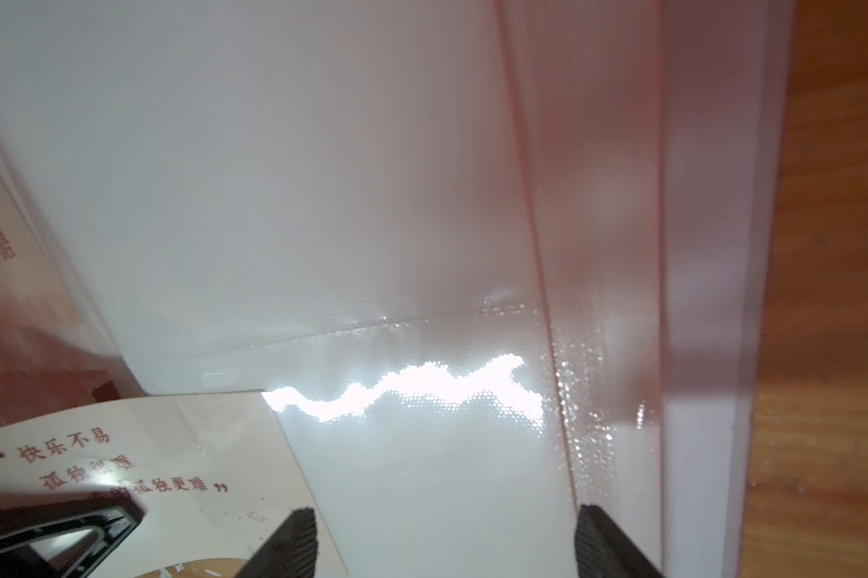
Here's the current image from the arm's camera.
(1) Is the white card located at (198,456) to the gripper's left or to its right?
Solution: Left.
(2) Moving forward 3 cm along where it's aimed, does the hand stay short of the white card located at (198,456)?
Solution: Yes.
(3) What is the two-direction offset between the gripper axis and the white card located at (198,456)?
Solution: Left: 11.9 cm, then down: 4.9 cm.
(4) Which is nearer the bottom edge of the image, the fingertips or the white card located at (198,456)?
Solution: The fingertips.
